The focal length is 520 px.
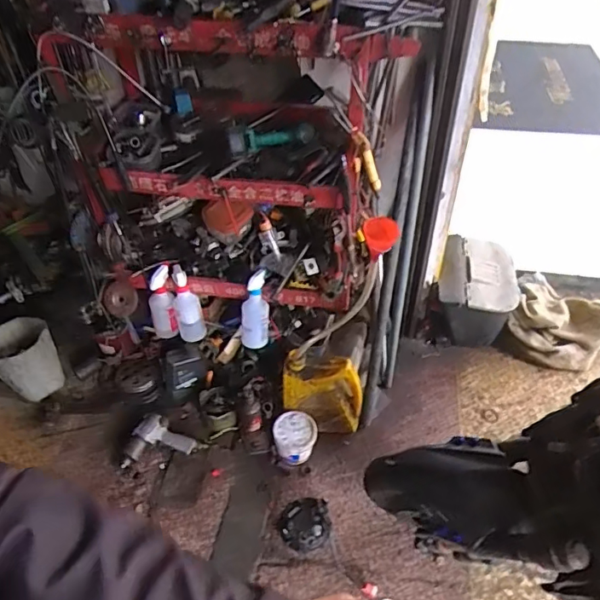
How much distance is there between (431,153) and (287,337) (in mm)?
678

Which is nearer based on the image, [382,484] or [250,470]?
[382,484]

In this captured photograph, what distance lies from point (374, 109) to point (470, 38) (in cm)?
34.5

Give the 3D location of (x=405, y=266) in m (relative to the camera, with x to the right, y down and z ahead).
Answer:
(0.319, -0.102, 1.566)

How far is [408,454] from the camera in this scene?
1.09m

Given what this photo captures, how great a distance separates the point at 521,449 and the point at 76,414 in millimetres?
1289

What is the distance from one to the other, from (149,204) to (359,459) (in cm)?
95.1

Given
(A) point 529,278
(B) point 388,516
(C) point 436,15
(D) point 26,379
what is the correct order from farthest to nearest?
(A) point 529,278
(D) point 26,379
(B) point 388,516
(C) point 436,15

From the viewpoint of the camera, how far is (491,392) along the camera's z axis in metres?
1.68

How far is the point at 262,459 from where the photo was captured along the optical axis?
1.50 meters

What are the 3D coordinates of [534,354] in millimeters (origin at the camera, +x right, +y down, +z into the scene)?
(798, 187, 1755)

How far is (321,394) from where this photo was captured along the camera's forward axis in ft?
4.75

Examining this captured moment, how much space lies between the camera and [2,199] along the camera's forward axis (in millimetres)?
1773

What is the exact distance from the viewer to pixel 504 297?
1705 mm

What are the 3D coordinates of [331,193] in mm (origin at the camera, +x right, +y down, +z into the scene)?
(72, -240, 1167)

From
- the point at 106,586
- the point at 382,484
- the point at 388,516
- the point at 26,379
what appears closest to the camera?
the point at 106,586

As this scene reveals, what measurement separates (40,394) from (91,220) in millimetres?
715

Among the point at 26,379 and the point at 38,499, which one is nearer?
the point at 38,499

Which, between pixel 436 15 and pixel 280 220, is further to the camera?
pixel 280 220

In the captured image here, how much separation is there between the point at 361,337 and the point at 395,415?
0.26 meters

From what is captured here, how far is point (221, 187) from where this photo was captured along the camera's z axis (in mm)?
1200

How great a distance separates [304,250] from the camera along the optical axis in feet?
4.59

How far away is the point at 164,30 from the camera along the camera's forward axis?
94.4 cm
